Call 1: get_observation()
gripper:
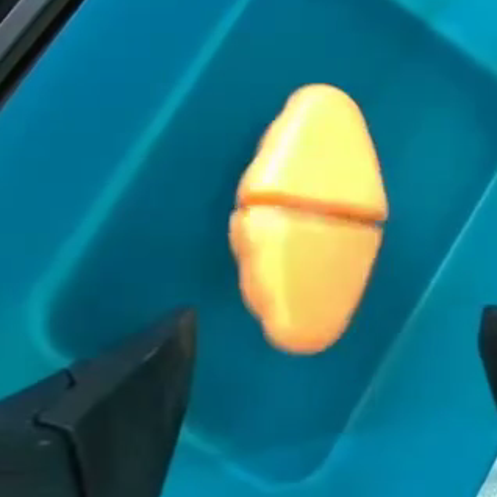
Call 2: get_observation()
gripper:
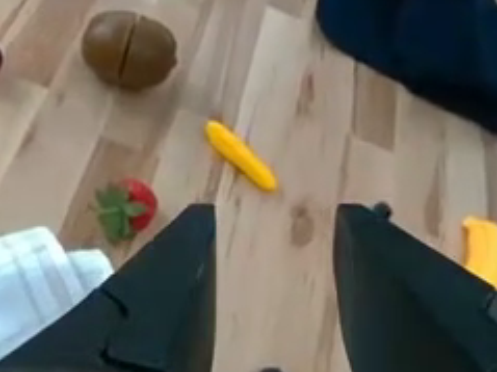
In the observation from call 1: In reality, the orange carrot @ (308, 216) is 4cm wide.
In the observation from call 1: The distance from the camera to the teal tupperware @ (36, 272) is 15cm.
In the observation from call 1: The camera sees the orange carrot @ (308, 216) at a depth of 14cm.
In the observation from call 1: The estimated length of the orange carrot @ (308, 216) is 7cm.
